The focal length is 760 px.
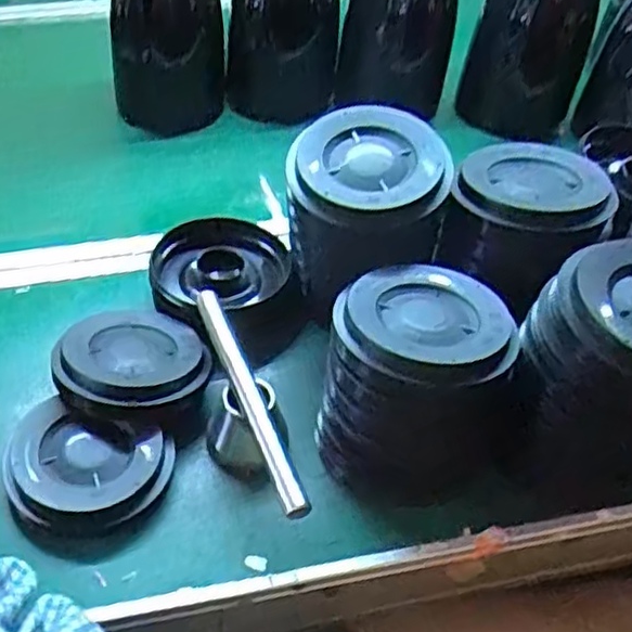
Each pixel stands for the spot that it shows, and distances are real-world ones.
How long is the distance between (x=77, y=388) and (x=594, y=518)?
39.0 cm

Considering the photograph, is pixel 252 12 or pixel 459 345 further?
pixel 252 12

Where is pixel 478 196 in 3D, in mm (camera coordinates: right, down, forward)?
(125, -92, 622)

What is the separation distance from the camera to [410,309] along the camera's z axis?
0.541 meters

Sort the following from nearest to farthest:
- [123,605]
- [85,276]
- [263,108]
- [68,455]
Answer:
1. [123,605]
2. [68,455]
3. [85,276]
4. [263,108]

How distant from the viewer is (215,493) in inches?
21.71

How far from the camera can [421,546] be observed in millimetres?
535

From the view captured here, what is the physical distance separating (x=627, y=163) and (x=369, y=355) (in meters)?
0.361

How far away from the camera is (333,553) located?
52.6 centimetres

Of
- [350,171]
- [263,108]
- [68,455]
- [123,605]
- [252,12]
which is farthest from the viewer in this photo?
[263,108]

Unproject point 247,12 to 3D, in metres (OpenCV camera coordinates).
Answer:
(-0.077, -0.331, 0.850)

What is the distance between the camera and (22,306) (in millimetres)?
662

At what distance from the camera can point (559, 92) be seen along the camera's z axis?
946 millimetres

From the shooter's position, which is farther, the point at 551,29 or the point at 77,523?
the point at 551,29

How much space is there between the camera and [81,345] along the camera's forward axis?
1.905 feet

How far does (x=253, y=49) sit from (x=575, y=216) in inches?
18.27

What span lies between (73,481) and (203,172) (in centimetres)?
48.5

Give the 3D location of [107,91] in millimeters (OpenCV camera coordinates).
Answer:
(-256, -273, 922)

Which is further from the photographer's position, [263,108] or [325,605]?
[263,108]

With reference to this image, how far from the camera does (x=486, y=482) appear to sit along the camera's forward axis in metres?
0.554

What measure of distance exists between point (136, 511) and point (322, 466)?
0.503 feet

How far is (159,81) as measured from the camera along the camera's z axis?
2.972 feet

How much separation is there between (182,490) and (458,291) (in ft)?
0.800
